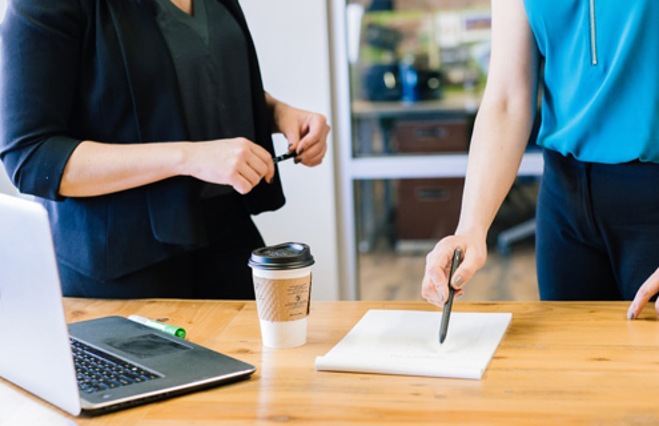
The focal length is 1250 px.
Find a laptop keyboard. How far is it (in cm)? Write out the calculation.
Position in the image: (104, 369)
Edge pixels: (73, 360), (157, 377)
Size in pixels = √((157 - 73)² + (377 - 360)²) = 86 px
Physical size ≈ 11.0 cm
Depth = focal length × physical size / size in pixels = 1250 × 11.0 / 86 = 159.9 cm
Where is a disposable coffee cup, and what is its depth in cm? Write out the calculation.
Position in the image: (282, 292)
Edge pixels: (282, 244), (282, 346)
Size in pixels = 346 - 244 = 102 px
Physical size ≈ 13.9 cm
Depth = focal length × physical size / size in pixels = 1250 × 13.9 / 102 = 170.3 cm
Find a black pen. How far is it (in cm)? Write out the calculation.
Position in the image: (450, 297)
Edge pixels: (439, 344), (458, 248)
Size in pixels = √((458 - 439)² + (344 - 248)²) = 98 px
Physical size ≈ 13.4 cm
Depth = focal length × physical size / size in pixels = 1250 × 13.4 / 98 = 170.9 cm
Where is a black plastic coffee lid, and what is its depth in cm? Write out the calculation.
Position in the image: (282, 256)
Edge pixels: (249, 258), (310, 254)
Size in pixels = √((310 - 249)² + (258 - 254)²) = 61 px
Physical size ≈ 8.3 cm
Depth = focal length × physical size / size in pixels = 1250 × 8.3 / 61 = 170.1 cm
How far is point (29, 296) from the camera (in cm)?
149.1
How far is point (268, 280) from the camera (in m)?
1.686
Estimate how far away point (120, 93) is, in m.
1.998
